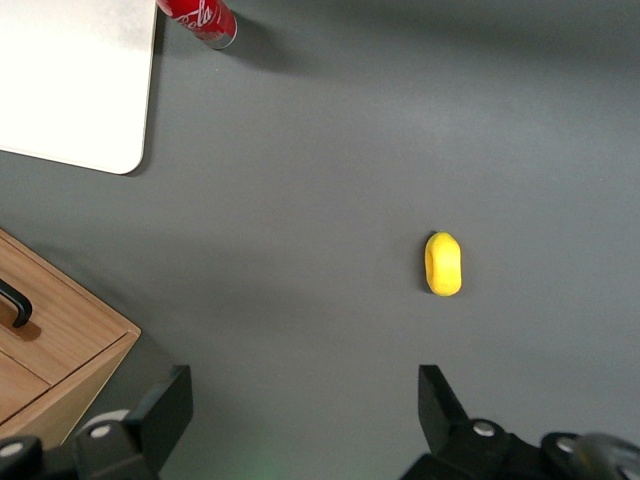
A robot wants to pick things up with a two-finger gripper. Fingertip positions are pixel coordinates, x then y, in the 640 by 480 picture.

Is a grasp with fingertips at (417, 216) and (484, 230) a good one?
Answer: No

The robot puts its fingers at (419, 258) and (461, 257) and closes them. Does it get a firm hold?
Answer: Yes

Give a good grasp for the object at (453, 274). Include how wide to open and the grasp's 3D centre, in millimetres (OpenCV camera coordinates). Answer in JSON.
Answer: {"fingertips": [[417, 263], [463, 261]], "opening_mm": 60, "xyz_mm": [152, 29, 507]}

